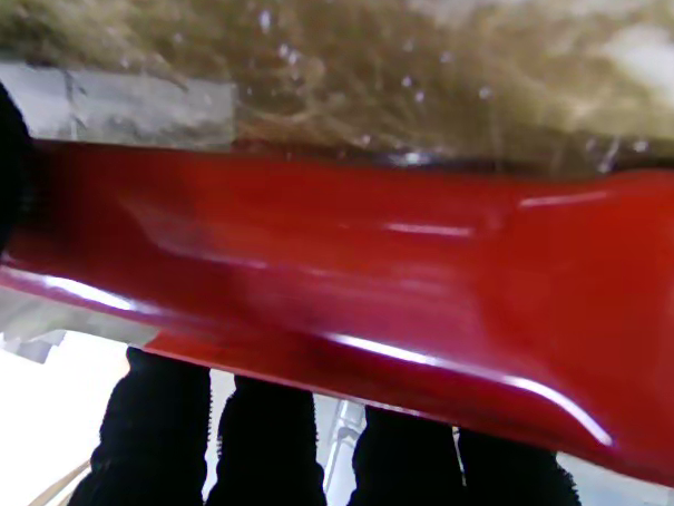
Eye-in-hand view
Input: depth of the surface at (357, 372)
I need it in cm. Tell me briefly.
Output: The camera is 8.4 centimetres from the surface at (357, 372).
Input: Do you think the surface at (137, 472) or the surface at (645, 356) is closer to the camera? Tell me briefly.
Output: It's the surface at (645, 356).
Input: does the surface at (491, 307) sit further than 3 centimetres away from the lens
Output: Yes
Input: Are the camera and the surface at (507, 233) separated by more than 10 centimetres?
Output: No
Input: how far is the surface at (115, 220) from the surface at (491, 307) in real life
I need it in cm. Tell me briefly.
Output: 5.2 centimetres or so.
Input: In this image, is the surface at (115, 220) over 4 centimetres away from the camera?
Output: Yes
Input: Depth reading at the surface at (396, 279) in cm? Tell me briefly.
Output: I'd estimate 7.5 centimetres.
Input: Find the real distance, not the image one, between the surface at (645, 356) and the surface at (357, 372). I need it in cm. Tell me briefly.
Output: Looks like 3.3 centimetres.
